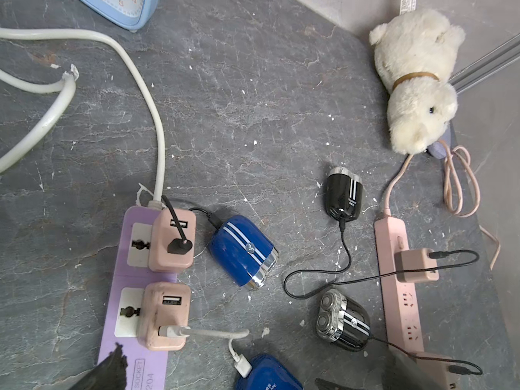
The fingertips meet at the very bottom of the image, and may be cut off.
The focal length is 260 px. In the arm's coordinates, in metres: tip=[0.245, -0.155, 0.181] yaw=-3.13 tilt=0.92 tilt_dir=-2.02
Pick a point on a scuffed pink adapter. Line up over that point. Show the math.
Scuffed pink adapter: at (164, 314)
Going straight down, the gripper lands at: (182, 346)
Error right in the image ≈ -0.014 m
Error up in the image ≈ 0.019 m
Image right, in the arm's axes = (cos(yaw), sin(yaw)) = (cos(-3.13), sin(-3.13)) = (-1.000, -0.012)
Image up, in the arm's axes = (-sin(yaw), cos(yaw)) = (0.012, -1.000)
Move = error right × image right + error up × image up = -0.014 × (-1.000, -0.012) + 0.019 × (0.012, -1.000) = (0.014, -0.019) m
New position = tip + move = (0.245, -0.155) + (0.014, -0.019) = (0.259, -0.174) m
Length of the move = √(0.014² + (-0.019)²) = 0.024 m
Lined up before the move (within 0.02 m)? 0.024 ≥ 0.02, so no
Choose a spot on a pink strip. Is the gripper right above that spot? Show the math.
Pink strip: at (404, 305)
Going straight down, the gripper lands at: (182, 346)
Error right in the image ≈ 0.325 m
Error up in the image ≈ 0.029 m
Image right, in the arm's axes = (cos(yaw), sin(yaw)) = (cos(-3.13), sin(-3.13)) = (-1.000, -0.012)
Image up, in the arm's axes = (-sin(yaw), cos(yaw)) = (0.012, -1.000)
Move = error right × image right + error up × image up = 0.325 × (-1.000, -0.012) + 0.029 × (0.012, -1.000) = (-0.325, -0.033) m
New position = tip + move = (0.245, -0.155) + (-0.325, -0.033) = (-0.080, -0.188) m
Length of the move = √((-0.325)² + (-0.033)²) = 0.327 m
Lined up (within 0.02 m)? 0.327 ≥ 0.02, so no
